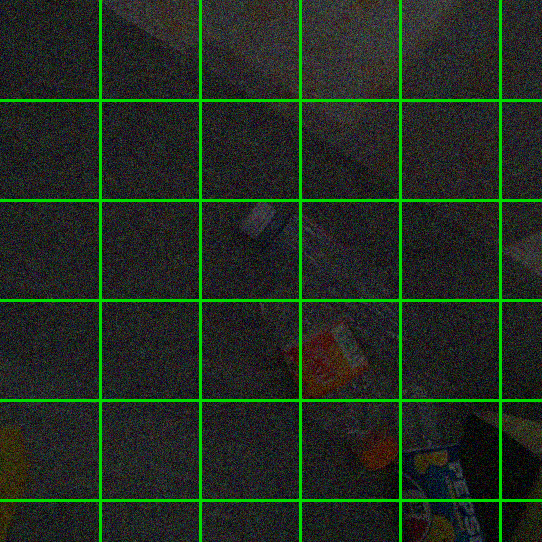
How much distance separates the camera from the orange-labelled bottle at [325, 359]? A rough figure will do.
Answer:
The orange-labelled bottle at [325, 359] has a depth from the camera of 13 in.
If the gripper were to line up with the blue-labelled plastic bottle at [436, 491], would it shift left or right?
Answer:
Relative to my fingers, the blue-labelled plastic bottle at [436, 491] is on my right.
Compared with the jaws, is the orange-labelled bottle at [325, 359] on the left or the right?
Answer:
To grasp the orange-labelled bottle at [325, 359], the jaws have to slide right.
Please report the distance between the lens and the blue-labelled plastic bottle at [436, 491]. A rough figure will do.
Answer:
The blue-labelled plastic bottle at [436, 491] appears at a camera distance of 13 in.
